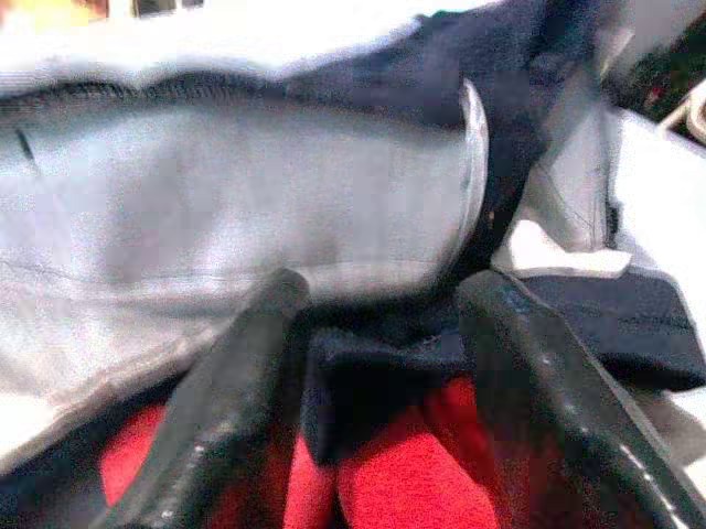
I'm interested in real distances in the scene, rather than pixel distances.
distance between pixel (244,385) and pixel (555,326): 2 inches
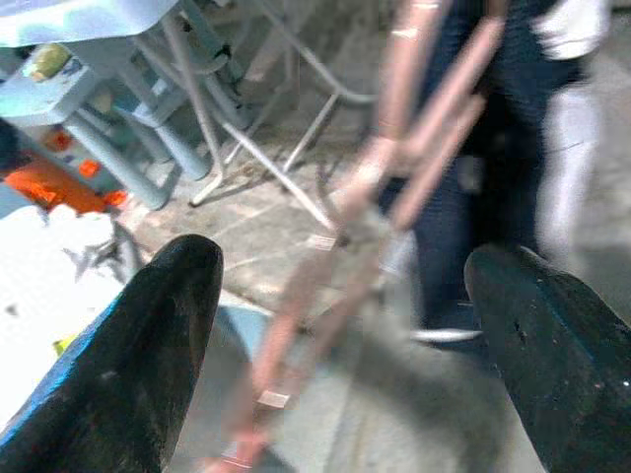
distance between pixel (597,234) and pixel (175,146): 49 inches
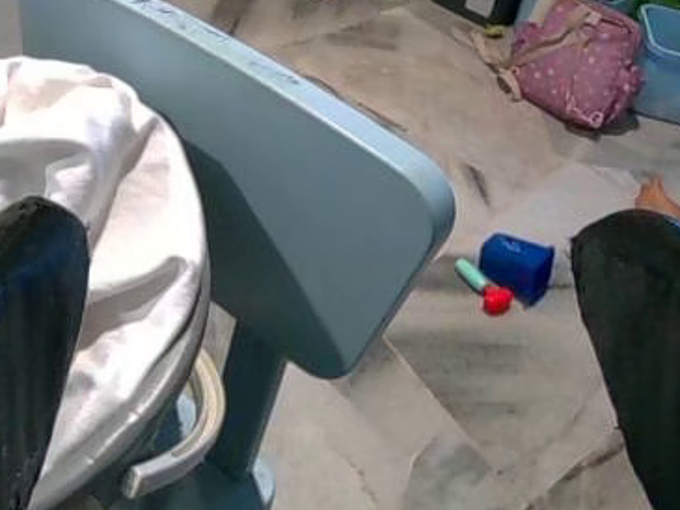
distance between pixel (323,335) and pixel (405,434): 25 inches
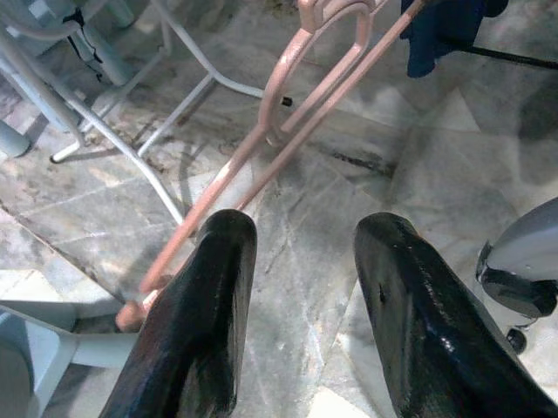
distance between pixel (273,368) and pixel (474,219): 24 inches
